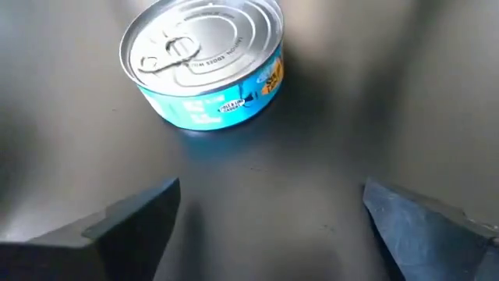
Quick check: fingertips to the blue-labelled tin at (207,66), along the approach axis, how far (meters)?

Counting only the direction the gripper points, the blue-labelled tin at (207,66) is ahead of the jaw tips by 0.018 metres.

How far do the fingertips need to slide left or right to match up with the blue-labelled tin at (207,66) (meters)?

The side-to-side move that centers the gripper on the blue-labelled tin at (207,66) is 0.029 metres left.

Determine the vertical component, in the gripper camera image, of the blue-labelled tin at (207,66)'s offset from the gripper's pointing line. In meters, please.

Seen from the wrist camera, the blue-labelled tin at (207,66) sits off the gripper axis vertically, at 0.049 metres up.

